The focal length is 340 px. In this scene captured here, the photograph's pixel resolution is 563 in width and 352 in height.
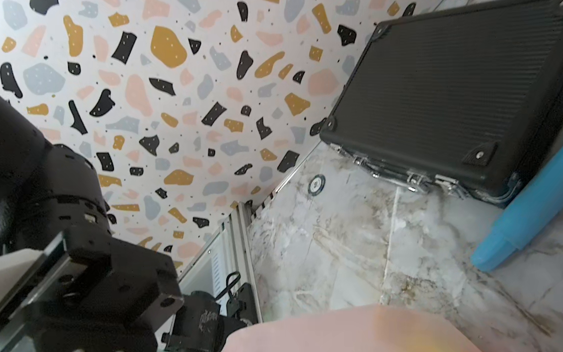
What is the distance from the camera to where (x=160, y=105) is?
2.130 ft

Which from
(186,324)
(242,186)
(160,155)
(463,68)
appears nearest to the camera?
(463,68)

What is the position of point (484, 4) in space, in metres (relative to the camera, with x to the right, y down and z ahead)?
(0.237, -0.186, 0.407)

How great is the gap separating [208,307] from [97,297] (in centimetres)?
36.8

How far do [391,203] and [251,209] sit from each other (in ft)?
1.357

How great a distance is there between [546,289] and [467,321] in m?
0.074

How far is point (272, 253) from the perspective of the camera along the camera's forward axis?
62.1 centimetres

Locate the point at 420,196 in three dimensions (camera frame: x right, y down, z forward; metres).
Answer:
(0.178, 0.026, 0.433)

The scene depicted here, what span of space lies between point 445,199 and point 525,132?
116 millimetres

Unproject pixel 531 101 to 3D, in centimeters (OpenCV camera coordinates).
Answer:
(23.0, -6.3, 31.5)

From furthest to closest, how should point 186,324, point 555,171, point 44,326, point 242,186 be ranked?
1. point 242,186
2. point 186,324
3. point 555,171
4. point 44,326

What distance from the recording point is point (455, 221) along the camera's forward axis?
1.255 ft

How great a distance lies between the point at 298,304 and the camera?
51.4 cm

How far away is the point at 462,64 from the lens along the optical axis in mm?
394

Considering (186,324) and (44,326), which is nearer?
(44,326)

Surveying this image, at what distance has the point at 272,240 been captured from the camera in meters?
0.638

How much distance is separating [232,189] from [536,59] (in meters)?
0.590

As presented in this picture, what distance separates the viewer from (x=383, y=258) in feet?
1.426

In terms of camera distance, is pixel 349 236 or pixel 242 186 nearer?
pixel 349 236

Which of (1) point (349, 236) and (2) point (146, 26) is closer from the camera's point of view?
(1) point (349, 236)

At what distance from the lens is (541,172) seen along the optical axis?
309 mm

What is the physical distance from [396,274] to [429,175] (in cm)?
12.1

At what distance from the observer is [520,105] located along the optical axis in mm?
320
